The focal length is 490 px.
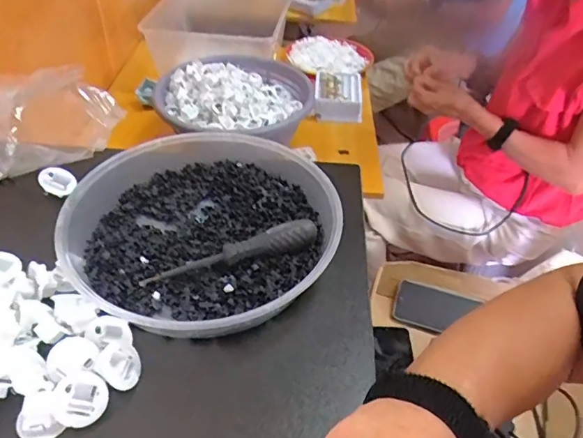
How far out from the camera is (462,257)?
1067 mm

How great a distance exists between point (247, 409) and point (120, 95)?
3.425 feet

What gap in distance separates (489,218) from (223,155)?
68.9cm

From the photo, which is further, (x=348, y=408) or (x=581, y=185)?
(x=581, y=185)

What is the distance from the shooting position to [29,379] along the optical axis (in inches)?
12.80

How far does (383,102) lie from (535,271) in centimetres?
122.5

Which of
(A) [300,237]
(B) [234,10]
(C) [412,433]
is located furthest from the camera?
(B) [234,10]

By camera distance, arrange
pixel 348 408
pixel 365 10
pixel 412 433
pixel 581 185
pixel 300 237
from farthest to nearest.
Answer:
1. pixel 365 10
2. pixel 581 185
3. pixel 300 237
4. pixel 348 408
5. pixel 412 433

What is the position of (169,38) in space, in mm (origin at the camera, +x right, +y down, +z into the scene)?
(-291, -428, 1168)

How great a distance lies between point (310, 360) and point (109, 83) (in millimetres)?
1025

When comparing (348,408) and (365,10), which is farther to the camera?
(365,10)

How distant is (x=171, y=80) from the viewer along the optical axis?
0.947 m

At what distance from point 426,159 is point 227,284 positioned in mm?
861

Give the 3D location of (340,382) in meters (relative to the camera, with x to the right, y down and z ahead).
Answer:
(0.034, 0.114, 0.344)

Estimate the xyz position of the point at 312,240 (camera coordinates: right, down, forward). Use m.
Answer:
(0.018, 0.019, 0.422)

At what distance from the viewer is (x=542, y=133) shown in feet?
2.843

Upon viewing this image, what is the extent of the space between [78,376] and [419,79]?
870 millimetres

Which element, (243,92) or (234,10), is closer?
(243,92)

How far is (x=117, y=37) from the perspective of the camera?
120.4 cm

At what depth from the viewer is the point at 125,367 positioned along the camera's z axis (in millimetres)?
343

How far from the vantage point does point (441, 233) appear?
3.382ft

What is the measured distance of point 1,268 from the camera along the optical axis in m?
0.375

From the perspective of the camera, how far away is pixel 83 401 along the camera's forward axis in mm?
320
